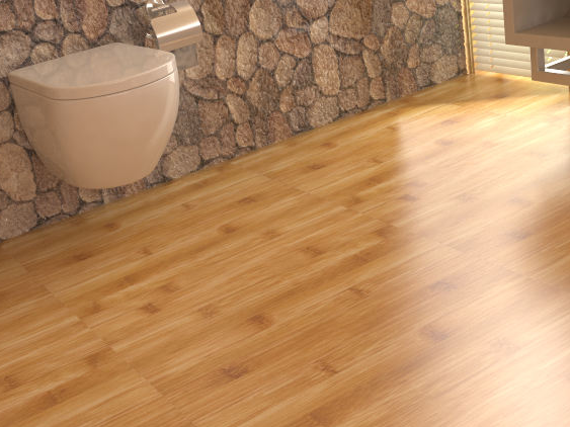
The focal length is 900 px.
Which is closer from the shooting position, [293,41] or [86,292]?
[86,292]

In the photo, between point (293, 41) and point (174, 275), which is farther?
point (293, 41)

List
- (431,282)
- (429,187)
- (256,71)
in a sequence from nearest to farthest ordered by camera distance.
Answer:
1. (431,282)
2. (429,187)
3. (256,71)

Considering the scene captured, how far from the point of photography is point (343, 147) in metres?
3.06

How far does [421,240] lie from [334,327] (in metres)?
0.45

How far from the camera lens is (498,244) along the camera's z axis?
7.34ft

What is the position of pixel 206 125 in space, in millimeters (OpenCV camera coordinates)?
(-266, -294, 2999)

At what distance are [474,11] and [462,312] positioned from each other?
192 cm

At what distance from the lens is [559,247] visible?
7.15 ft

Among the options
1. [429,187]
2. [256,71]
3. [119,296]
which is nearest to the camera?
[119,296]

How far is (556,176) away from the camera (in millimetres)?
2571

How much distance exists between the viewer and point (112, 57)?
8.25 feet

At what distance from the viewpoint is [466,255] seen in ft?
7.24

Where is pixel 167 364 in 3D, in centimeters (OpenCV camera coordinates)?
(-25, 32, 193)

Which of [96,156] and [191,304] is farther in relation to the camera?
[96,156]

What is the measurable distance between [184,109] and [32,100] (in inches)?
24.7

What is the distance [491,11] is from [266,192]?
1.31 metres

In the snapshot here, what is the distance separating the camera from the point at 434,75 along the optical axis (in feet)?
11.6

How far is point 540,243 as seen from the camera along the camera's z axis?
2212 mm

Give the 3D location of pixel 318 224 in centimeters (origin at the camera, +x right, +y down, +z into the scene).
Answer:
(9, 3, 250)

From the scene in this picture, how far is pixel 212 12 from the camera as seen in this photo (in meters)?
2.91

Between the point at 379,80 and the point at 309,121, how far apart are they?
34cm

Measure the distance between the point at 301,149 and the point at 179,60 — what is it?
593mm
